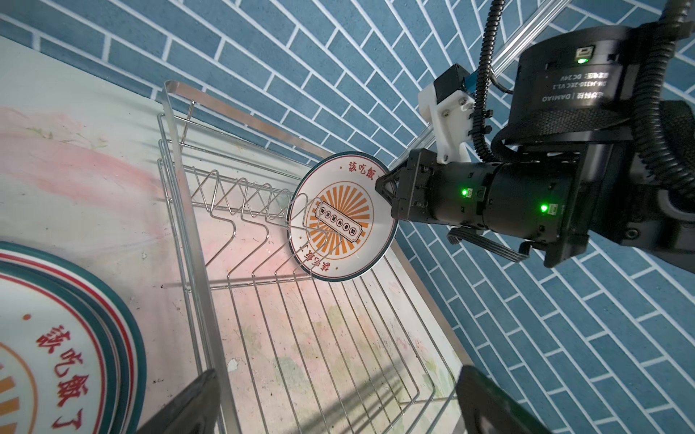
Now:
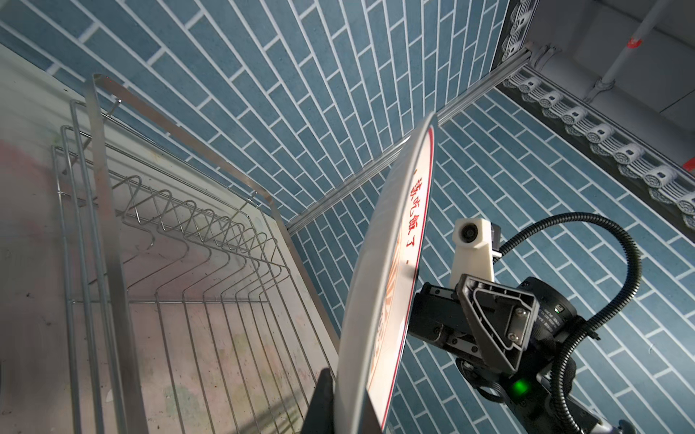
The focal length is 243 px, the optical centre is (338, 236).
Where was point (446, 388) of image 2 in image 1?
[594, 366]
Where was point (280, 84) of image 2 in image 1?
[338, 30]
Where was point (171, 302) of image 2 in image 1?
[267, 282]
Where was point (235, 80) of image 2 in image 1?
[292, 44]
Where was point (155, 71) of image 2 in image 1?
[222, 64]
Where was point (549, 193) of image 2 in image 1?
out of view
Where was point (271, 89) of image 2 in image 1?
[329, 41]
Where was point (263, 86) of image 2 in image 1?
[320, 40]
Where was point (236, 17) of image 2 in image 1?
out of view
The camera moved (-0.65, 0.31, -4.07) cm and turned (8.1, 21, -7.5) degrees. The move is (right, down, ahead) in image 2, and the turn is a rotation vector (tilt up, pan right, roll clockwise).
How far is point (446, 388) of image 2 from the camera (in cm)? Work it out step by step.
In image 1: (594, 366)
Lens distortion: small, but non-square pixels can throw off triangulation
Depth by eye ~ 63.7 cm
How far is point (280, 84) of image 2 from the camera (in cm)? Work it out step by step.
In image 1: (338, 30)
Lens distortion: small, but non-square pixels can throw off triangulation
Depth by eye ~ 50.6 cm
